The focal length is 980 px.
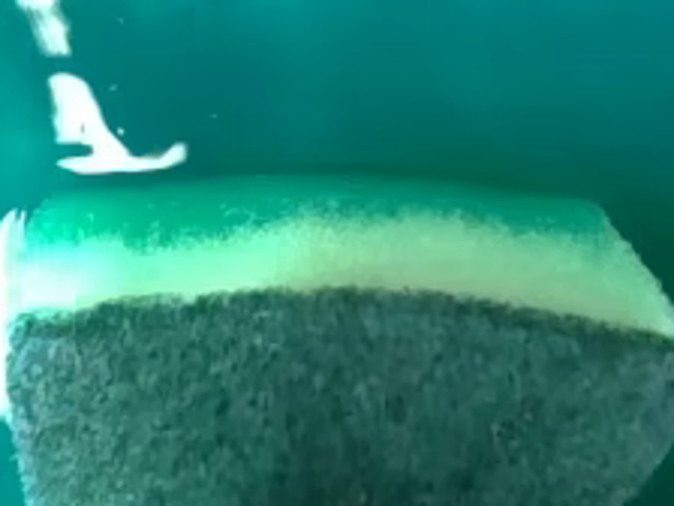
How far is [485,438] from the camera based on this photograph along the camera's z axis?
7.7 cm

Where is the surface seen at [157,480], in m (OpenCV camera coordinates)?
(-0.014, 0.018, 0.075)

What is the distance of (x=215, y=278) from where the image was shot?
74 mm

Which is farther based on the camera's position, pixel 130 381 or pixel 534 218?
pixel 534 218

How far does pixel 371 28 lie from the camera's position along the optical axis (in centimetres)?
10.0

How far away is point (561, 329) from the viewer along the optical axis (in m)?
0.075

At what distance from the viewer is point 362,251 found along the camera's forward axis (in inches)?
3.08

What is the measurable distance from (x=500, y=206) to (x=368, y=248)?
2.2cm

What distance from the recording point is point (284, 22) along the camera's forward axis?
0.099 meters

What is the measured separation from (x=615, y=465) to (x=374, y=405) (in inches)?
0.82

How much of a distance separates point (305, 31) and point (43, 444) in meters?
0.048

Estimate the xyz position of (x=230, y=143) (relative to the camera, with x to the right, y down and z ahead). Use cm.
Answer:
(-1.1, -1.1, 10.1)

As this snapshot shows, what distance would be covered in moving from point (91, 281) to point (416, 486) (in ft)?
0.100

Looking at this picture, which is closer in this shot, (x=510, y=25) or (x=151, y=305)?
(x=151, y=305)

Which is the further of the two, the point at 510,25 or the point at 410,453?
the point at 510,25

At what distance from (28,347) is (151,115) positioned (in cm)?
3.3

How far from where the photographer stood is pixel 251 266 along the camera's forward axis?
7.6 cm

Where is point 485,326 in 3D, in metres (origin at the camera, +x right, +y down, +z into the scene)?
(0.011, 0.006, 0.074)

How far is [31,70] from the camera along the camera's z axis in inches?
3.84

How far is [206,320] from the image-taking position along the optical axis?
7.2 cm

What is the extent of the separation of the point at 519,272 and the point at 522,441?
0.044 feet
